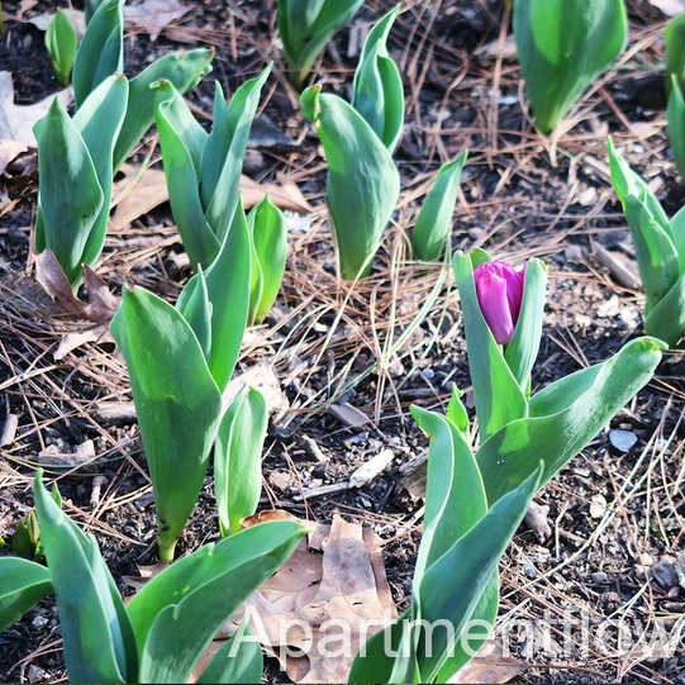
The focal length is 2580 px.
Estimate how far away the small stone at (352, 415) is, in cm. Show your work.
Endpoints: (333, 403), (364, 427)
Real size ≈ 2.3 cm
Size in the image = √((364 - 333)² + (427 - 403)²) = 39 px
Distance from the camera = focal length · real size / size in the image = 2580 · 2.3 / 39 = 152.2 cm
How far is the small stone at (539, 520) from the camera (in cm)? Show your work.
Endpoints: (539, 504), (539, 541)
Real size ≈ 2.1 cm
Size in the image = 541 - 504 = 37 px
Distance from the camera = focal length · real size / size in the image = 2580 · 2.1 / 37 = 146.4 cm
